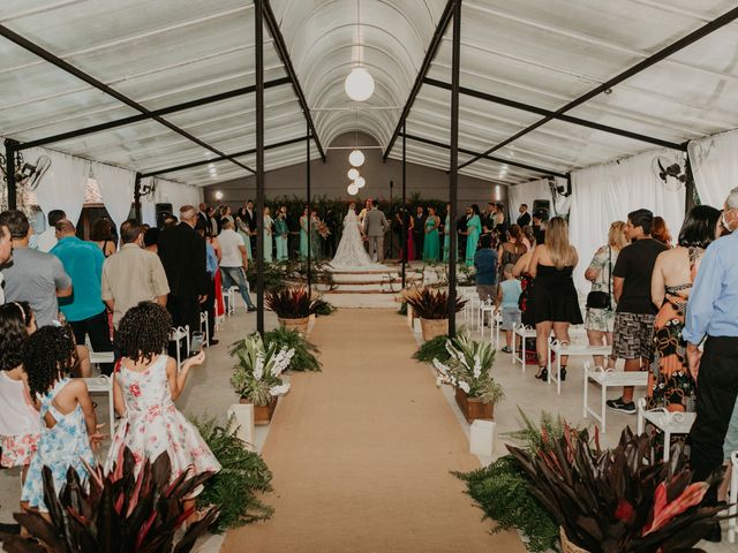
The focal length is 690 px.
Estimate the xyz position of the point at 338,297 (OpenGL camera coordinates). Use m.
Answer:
(-0.61, -0.43, -13.73)

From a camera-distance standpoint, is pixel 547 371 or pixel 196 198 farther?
pixel 196 198

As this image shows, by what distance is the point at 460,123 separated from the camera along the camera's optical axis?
45.8ft

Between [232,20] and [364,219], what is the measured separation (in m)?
9.40

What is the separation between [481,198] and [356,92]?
16.4 metres

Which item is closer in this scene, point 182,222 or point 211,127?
point 182,222

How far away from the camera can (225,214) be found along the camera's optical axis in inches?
639

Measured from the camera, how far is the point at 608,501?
97.7 inches

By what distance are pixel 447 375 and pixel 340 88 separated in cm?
1208

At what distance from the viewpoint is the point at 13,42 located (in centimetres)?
636

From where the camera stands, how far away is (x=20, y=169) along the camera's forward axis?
380 inches

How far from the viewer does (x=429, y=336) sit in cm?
882

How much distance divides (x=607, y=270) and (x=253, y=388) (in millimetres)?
3609

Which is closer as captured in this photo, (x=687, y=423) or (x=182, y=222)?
(x=687, y=423)

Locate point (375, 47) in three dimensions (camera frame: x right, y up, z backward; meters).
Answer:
(0.12, 4.30, -12.94)

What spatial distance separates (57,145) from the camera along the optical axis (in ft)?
35.3

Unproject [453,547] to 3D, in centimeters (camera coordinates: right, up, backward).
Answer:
(41, -132, -334)

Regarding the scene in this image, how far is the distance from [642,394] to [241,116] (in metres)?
9.73

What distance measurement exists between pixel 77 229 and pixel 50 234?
193 inches

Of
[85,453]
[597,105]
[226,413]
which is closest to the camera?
[85,453]

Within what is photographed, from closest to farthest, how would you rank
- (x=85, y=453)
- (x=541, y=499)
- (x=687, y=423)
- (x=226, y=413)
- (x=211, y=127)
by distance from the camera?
(x=541, y=499), (x=85, y=453), (x=687, y=423), (x=226, y=413), (x=211, y=127)

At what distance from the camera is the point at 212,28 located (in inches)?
319

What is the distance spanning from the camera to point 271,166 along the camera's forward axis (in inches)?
924
